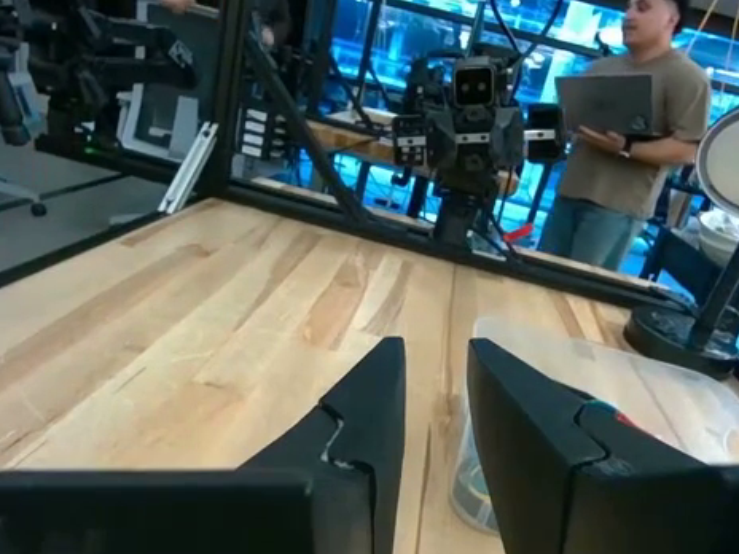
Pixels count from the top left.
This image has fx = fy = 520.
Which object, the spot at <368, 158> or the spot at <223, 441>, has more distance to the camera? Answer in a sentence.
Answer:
In terms of distance to the camera, between the spot at <368, 158> and the spot at <223, 441> the larger belongs to the spot at <368, 158>.
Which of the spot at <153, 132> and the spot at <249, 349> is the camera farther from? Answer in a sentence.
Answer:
Comparing the spot at <153, 132> with the spot at <249, 349>, the object at greater depth is the spot at <153, 132>.
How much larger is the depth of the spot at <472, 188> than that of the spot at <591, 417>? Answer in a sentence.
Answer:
In this image, the spot at <472, 188> is behind the spot at <591, 417> by roughly 62.9 cm.
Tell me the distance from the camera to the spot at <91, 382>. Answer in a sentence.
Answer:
The spot at <91, 382> appears at a camera distance of 35.3 cm.
